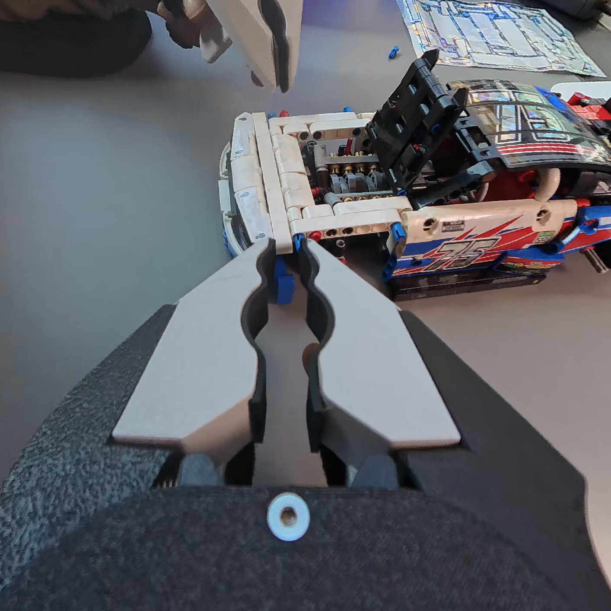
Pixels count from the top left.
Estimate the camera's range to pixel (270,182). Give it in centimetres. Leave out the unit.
17
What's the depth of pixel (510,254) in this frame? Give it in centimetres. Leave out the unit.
19
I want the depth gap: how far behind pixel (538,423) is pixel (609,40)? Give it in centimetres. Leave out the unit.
22
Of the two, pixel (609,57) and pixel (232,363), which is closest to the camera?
pixel (232,363)
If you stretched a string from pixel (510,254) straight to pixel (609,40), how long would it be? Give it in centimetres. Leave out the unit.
44
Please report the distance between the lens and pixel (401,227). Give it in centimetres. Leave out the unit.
17
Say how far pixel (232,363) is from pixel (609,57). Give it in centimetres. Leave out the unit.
55
